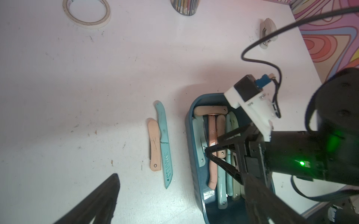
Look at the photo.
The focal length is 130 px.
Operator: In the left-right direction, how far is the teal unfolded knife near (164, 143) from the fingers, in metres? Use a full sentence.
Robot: In the left-right direction, the teal unfolded knife near (164, 143) is displaced from the claw by 0.03 m to the left.
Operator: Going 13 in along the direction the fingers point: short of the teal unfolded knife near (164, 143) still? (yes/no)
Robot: No.
